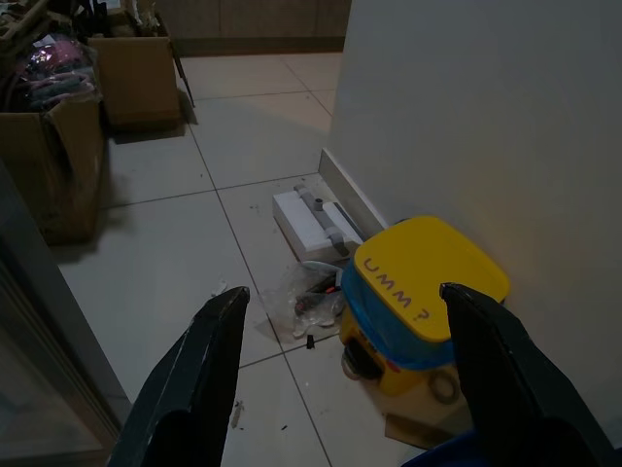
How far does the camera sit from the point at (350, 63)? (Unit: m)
1.131m
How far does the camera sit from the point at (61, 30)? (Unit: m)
1.160m
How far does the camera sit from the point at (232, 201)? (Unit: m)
1.279m
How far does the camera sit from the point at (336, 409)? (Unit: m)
0.854m
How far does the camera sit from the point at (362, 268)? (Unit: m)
0.745m
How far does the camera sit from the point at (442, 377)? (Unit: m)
0.922m
